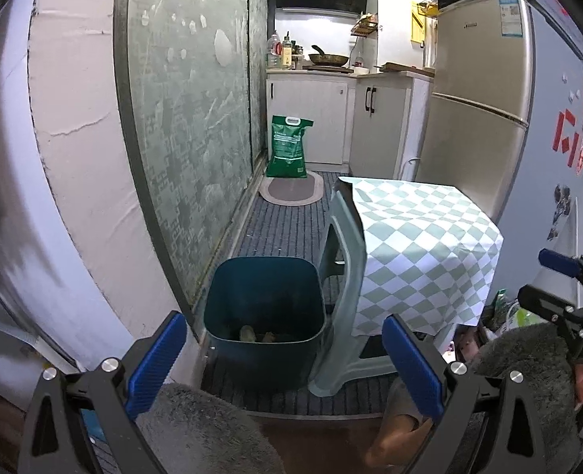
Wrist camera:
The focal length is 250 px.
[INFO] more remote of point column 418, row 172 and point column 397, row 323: point column 418, row 172
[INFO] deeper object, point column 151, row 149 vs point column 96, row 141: point column 151, row 149
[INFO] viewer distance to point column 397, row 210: 41.0 cm
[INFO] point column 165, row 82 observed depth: 36.9 cm
